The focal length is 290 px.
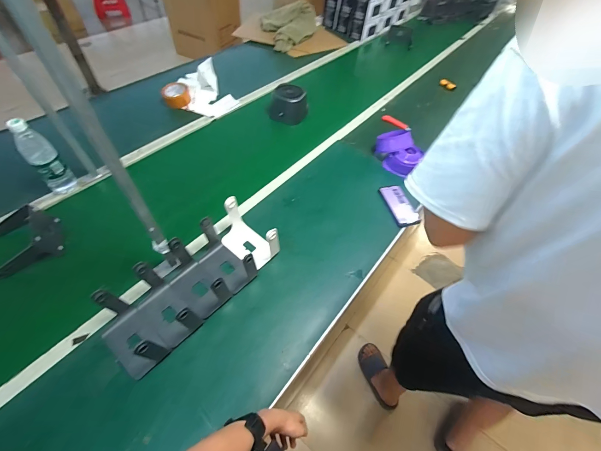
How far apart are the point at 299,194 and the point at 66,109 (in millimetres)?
695

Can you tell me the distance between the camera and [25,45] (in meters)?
0.696

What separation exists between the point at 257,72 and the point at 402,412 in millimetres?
1717

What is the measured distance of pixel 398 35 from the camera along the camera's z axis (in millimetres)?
1977

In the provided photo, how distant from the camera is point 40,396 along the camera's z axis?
58.3 cm

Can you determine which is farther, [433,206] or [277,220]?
[277,220]

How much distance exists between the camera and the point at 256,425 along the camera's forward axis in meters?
0.465

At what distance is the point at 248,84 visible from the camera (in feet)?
4.568

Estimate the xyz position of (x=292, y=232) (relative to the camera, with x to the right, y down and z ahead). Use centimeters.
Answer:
(-2.3, 2.0, 86.6)

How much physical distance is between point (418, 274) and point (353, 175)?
938 mm

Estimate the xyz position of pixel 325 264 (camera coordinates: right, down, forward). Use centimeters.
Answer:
(7.1, 10.9, 81.3)

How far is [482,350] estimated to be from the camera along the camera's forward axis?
532 millimetres

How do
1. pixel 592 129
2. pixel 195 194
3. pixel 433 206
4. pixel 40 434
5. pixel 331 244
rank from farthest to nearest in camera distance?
pixel 195 194, pixel 331 244, pixel 40 434, pixel 433 206, pixel 592 129

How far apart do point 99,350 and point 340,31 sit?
213.9 cm

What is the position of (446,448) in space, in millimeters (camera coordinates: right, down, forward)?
(578, 883, 1134)

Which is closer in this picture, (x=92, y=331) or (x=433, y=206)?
(x=433, y=206)

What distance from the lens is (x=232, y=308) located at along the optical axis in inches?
27.30

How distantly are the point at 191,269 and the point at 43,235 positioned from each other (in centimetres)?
37.8

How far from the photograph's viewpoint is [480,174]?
36.2 cm

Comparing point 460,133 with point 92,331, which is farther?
point 92,331

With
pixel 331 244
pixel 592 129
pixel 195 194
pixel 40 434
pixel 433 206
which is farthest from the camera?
pixel 195 194

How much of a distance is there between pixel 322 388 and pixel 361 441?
257 mm

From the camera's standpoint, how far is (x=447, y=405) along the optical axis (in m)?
1.183
